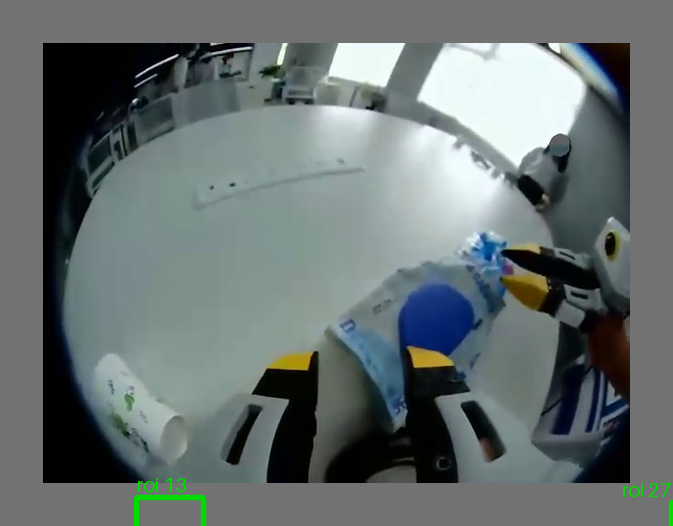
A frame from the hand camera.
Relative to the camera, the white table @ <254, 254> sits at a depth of 18 cm.
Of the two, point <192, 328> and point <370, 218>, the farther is point <370, 218>.
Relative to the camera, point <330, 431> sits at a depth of 11 cm.
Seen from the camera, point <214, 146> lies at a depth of 28 cm.
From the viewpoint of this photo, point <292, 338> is 15 cm away.
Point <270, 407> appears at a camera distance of 6 cm.
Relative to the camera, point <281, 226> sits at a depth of 21 cm.
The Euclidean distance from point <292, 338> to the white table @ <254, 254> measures 9 cm.
